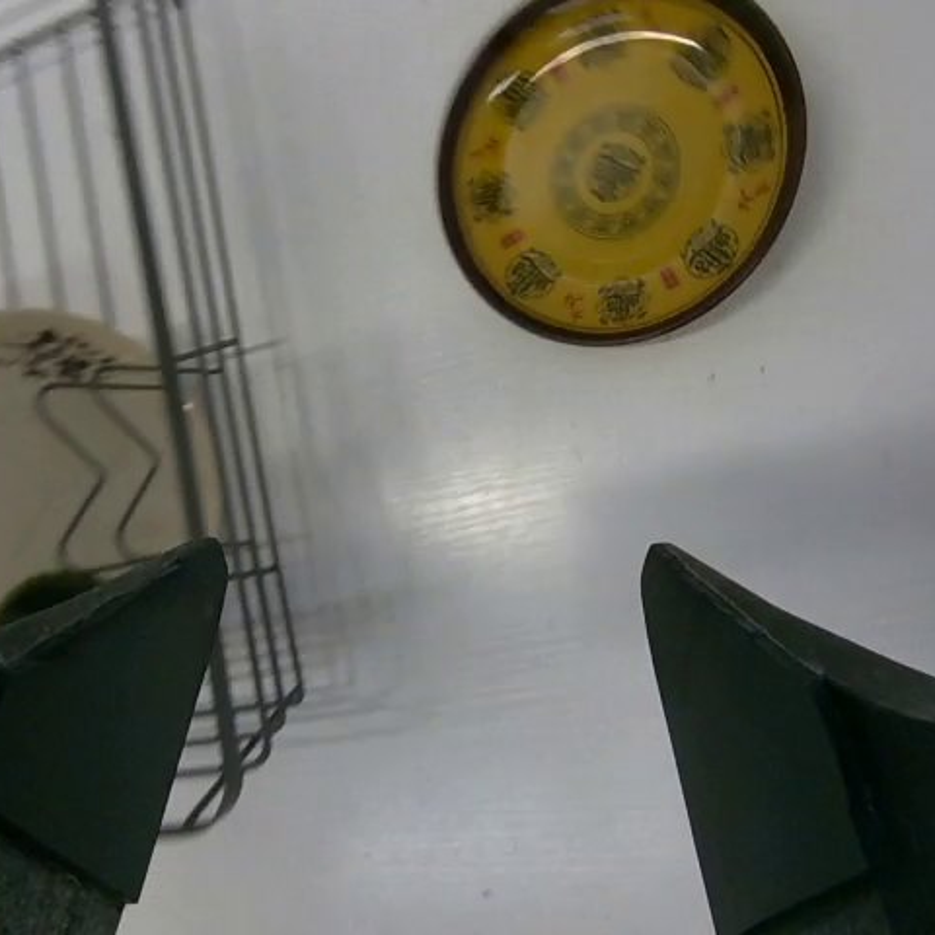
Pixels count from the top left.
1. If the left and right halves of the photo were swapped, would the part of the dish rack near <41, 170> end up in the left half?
No.
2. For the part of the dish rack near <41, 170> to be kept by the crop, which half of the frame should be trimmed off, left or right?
Right.
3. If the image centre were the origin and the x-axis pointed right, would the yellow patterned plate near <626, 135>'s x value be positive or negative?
Positive.
